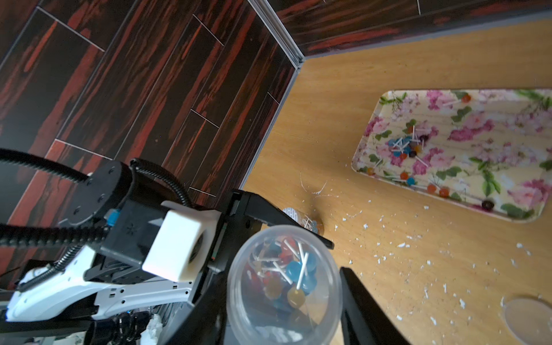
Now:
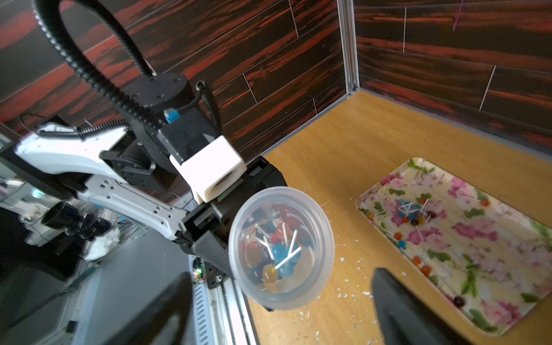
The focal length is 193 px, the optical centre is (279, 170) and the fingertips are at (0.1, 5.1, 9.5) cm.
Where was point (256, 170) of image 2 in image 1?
[235, 205]
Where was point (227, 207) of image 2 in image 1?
[224, 260]
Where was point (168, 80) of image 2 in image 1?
[104, 174]
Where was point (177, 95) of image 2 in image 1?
[117, 187]
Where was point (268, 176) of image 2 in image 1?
[247, 206]
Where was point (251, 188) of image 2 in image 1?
[238, 227]
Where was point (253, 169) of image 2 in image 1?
[232, 206]
